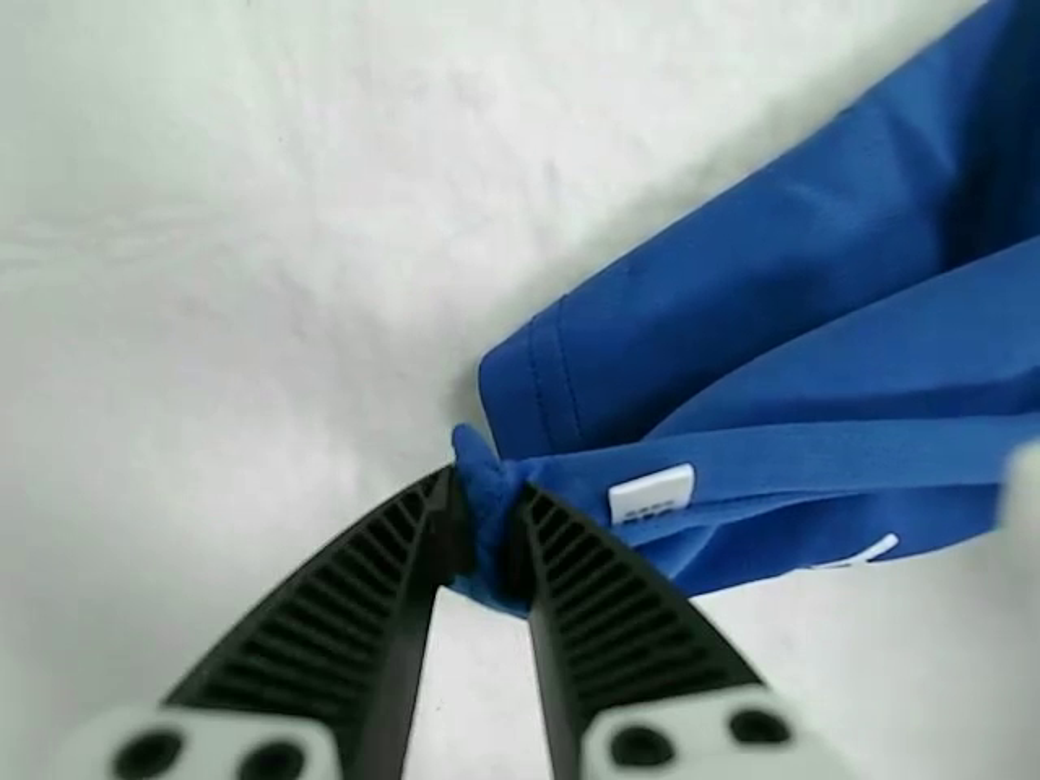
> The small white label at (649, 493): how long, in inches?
roughly 0.7 inches
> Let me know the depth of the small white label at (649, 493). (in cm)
roughly 14.0 centimeters
